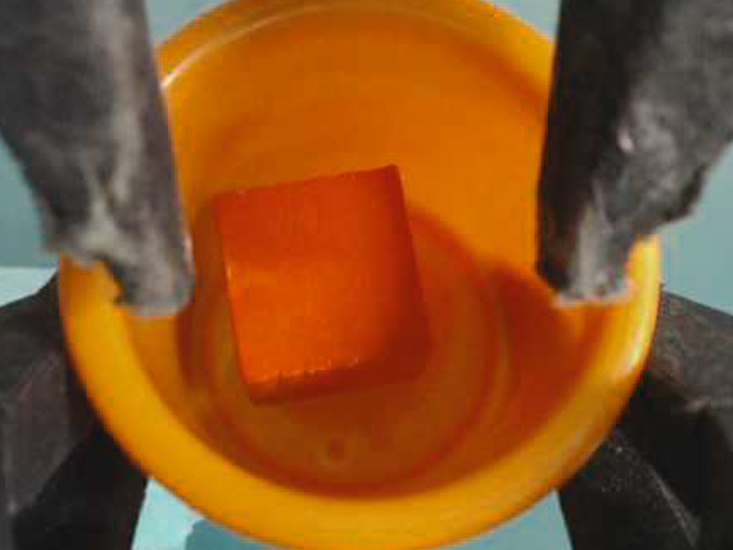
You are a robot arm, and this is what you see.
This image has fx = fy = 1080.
Give me the depth of the spot at pixel (319, 331). Measure in metres. Answer in JSON. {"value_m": 0.116}
Any idea how far the spot at pixel (302, 231) is from the spot at pixel (319, 331) in metres? Answer in JSON. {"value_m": 0.011}
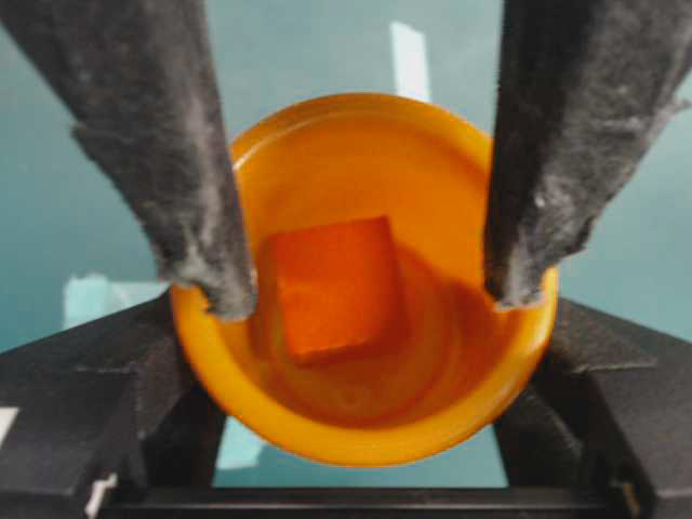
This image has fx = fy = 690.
Give me the depth of the spot at pixel (275, 45). Measure in metres. Answer in JSON. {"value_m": 0.268}
Any idea how far the spot at pixel (169, 367) is from the spot at pixel (66, 279) in metres? Answer in JSON. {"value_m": 0.152}
